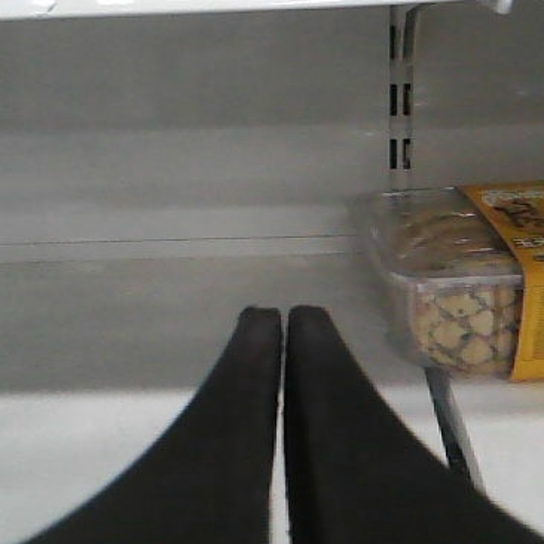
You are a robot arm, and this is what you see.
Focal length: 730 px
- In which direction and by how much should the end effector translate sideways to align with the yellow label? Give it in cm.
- Right: 15.1 centimeters
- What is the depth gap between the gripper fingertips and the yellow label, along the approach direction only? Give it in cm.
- 28.1 centimeters
